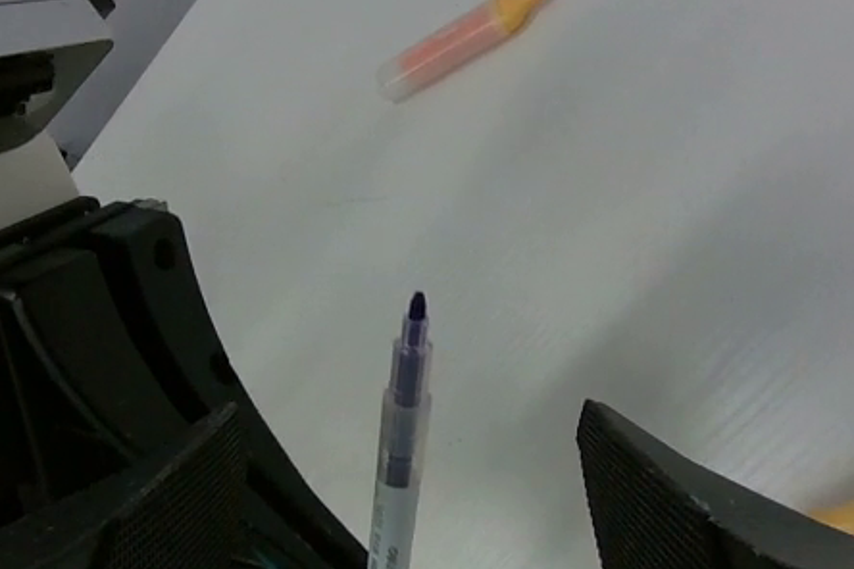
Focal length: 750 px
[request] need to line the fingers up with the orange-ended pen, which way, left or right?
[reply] right
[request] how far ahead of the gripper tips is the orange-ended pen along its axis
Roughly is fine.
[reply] 29cm
